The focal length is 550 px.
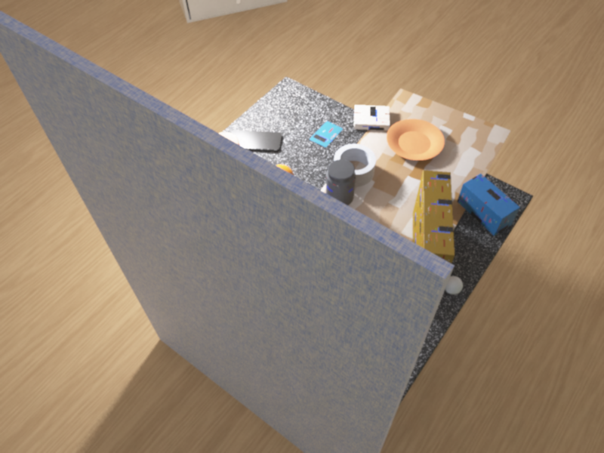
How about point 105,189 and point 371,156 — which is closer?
point 105,189

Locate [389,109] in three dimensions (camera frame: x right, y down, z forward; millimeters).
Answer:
(242, -326, 1519)

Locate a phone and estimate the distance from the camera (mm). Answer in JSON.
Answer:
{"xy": [259, 140], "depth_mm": 1480}

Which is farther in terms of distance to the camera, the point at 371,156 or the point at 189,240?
the point at 371,156

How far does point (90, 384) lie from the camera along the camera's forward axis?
174.3cm

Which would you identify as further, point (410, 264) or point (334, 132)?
point (334, 132)

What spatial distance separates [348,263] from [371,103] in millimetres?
1946

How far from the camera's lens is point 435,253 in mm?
1076

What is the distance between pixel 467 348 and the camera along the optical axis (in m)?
1.790

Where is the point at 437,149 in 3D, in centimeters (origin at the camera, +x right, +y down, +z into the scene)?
(35.6, -20.1, 143.5)

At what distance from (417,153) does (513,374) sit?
811 mm

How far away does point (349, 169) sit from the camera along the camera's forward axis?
1.277m

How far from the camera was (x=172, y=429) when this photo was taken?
165.6 cm

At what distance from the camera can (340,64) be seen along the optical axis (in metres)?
2.645

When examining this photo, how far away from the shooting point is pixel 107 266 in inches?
78.79

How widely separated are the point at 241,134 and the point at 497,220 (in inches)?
27.54

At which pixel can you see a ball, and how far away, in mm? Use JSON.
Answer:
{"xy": [454, 285], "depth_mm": 1177}

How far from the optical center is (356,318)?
0.742 m

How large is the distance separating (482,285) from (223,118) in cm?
130.8

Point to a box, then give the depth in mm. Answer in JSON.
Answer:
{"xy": [371, 118], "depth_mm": 1499}
